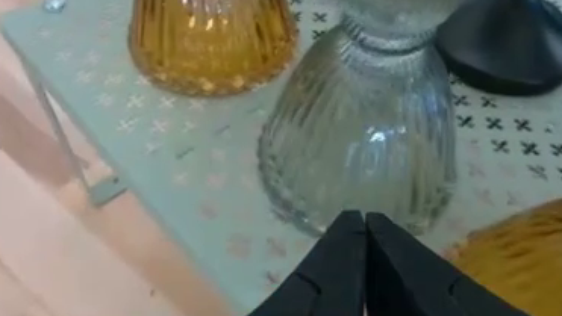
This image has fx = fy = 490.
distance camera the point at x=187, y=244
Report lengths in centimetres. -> 15.2 centimetres
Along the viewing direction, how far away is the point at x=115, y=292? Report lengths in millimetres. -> 286 millimetres
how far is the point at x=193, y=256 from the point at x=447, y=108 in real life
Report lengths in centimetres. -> 8.8 centimetres
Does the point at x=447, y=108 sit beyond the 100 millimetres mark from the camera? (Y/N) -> Y
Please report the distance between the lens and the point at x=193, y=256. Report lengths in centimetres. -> 15.2 centimetres
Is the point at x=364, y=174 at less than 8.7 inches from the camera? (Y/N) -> Y
